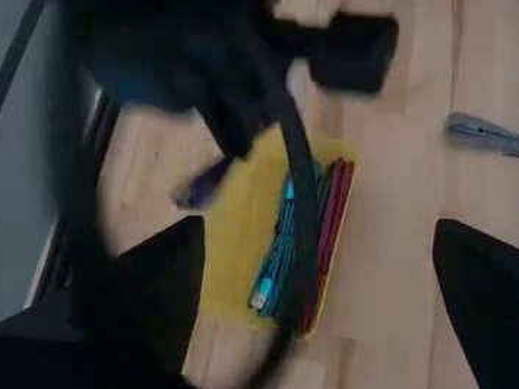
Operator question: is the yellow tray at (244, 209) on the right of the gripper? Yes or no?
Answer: no
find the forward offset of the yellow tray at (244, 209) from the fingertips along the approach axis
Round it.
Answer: 37 centimeters
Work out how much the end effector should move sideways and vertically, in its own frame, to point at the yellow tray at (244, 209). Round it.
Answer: left 6 centimeters and down 17 centimeters
